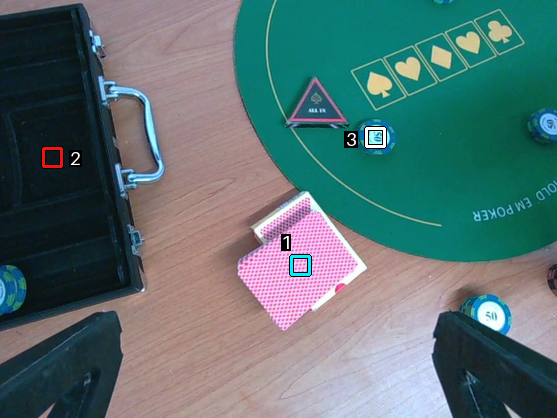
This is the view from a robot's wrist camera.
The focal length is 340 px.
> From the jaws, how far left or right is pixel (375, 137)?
10.2 cm right
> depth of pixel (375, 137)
35.6 cm
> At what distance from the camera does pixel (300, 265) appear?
29.7 cm
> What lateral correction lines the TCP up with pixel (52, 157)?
21.4 cm left
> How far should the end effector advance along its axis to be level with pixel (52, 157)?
23.9 cm
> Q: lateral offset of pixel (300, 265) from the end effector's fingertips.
2.0 cm right
